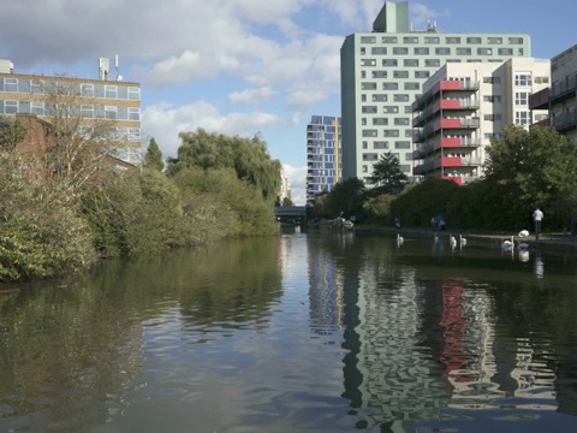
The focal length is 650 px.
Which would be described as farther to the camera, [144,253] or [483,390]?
[144,253]

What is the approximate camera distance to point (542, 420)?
20.5ft

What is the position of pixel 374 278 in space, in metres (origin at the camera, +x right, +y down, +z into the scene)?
(2.70, 1.94, 20.27)

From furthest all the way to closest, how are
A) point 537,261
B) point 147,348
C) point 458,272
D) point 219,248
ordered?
point 219,248 → point 537,261 → point 458,272 → point 147,348

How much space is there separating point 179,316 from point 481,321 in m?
5.87

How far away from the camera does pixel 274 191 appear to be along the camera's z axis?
70.3 meters

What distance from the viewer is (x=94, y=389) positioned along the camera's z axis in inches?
303

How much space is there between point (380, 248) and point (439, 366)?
3035 centimetres

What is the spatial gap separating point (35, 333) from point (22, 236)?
28.8 feet

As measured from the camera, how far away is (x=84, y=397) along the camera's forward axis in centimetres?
736

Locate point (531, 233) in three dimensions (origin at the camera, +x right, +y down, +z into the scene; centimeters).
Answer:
(1723, 123, 4556)

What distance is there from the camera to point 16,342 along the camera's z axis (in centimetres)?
1072

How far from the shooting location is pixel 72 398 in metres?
7.32

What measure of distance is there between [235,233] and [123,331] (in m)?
52.4

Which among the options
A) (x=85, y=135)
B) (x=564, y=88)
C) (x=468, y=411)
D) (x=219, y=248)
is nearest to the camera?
(x=468, y=411)

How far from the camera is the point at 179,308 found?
1433 cm

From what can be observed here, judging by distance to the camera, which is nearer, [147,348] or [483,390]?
[483,390]

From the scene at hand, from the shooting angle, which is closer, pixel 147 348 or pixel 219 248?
pixel 147 348

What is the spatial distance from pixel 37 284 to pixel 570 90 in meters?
51.9

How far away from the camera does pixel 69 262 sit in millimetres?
22459

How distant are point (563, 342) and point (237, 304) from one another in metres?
7.28

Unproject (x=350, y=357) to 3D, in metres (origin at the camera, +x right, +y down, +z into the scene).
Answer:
(0.88, 2.00, 9.17)

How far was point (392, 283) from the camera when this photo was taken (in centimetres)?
1858
